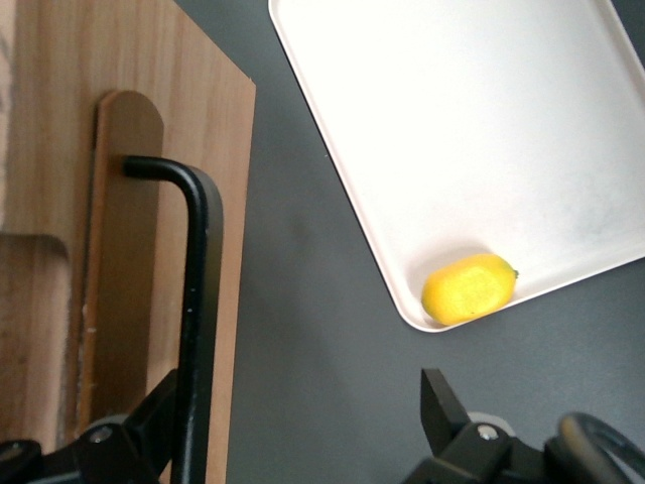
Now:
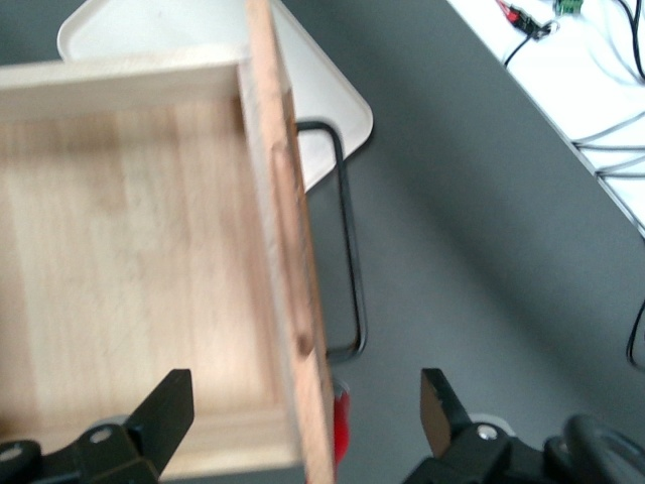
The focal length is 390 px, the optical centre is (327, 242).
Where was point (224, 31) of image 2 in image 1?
[503, 28]
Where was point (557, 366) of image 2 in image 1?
out of view
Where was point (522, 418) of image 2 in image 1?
out of view
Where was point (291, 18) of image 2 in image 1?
[619, 29]
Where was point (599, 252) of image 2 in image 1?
out of view
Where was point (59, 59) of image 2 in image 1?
[265, 19]
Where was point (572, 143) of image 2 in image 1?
out of view
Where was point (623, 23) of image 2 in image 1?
out of view
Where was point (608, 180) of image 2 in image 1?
out of view
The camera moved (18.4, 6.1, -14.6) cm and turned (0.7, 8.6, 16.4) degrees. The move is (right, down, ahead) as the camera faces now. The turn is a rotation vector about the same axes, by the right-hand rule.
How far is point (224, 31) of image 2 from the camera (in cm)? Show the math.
Same point in image 1: (503, 28)
Lens distortion: small
With the camera's turn undone = (503, 28) rotated by (-0.7, -8.6, -16.4) degrees = (374, 12)
Disparity in x = 374 - 224 = 150 px
Pixels from centre = 374 - 327 = 47 px
Depth = (focal length · move right - pixels from centre · move ahead) / disparity = (390 · 18.4 - 47 · (-14.6)) / 150 = (7176 - (-686.2)) / 150 = 7862.2 / 150 = 52.4 cm
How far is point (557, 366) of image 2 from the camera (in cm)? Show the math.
Same point in image 1: out of view, so can't triangulate
Depth by eye ≈ 52.5 cm
